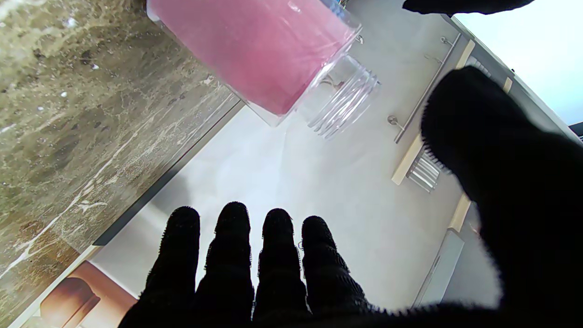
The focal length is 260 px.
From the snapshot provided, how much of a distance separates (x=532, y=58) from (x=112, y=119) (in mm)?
1233

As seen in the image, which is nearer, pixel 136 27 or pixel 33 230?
pixel 136 27

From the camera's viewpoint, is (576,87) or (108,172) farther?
(576,87)

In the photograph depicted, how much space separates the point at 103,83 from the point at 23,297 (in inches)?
14.14

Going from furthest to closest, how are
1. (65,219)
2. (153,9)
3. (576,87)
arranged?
(576,87)
(65,219)
(153,9)

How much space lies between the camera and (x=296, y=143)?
0.66m

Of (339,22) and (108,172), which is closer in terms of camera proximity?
(339,22)

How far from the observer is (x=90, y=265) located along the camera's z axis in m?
0.46

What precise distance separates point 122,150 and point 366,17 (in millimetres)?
843

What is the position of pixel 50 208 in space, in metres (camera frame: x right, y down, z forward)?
(-0.220, 0.040, 0.222)

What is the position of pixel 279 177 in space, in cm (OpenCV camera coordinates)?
(-3.0, 3.3, 62.6)

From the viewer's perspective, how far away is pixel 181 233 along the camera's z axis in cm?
10.0

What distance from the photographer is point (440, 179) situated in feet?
2.48

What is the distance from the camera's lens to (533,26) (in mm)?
819

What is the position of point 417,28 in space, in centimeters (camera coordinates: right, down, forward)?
(43.3, -46.7, 88.5)

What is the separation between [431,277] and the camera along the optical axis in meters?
0.65

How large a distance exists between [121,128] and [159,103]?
44 millimetres

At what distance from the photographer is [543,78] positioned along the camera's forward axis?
0.92 m

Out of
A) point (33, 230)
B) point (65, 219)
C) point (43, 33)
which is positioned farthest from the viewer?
point (65, 219)

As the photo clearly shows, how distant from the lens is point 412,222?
697mm

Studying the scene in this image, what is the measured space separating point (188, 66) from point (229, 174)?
0.37m

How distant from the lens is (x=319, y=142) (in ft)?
2.23

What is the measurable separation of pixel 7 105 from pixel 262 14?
0.441 feet
